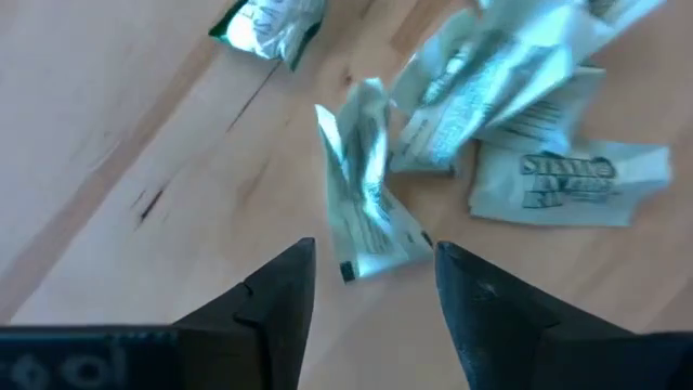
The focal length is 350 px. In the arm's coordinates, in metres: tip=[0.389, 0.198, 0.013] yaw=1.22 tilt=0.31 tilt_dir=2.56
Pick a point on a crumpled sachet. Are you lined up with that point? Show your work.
Crumpled sachet: pixel (363, 195)
Spot straight below the gripper: (380, 257)
Gap right in the picture ≈ -0.006 m
Gap up in the picture ≈ 0.020 m
Picture right, in the arm's axes = (cos(yaw), sin(yaw)) = (cos(1.22), sin(1.22)) = (0.344, 0.939)
Picture up, in the arm's axes = (-sin(yaw), cos(yaw)) = (-0.939, 0.344)
Move = gap right × picture right + gap up × picture up = -0.006 × (0.344, 0.939) + 0.020 × (-0.939, 0.344) = (-0.021, 0.001) m
Target = tip + move = (0.389, 0.198) + (-0.021, 0.001) = (0.368, 0.199) m
Distance to move = √((-0.021)² + 0.001²) = 0.021 m
Lined up (within 0.02 m)? 0.021 ≥ 0.02, so no
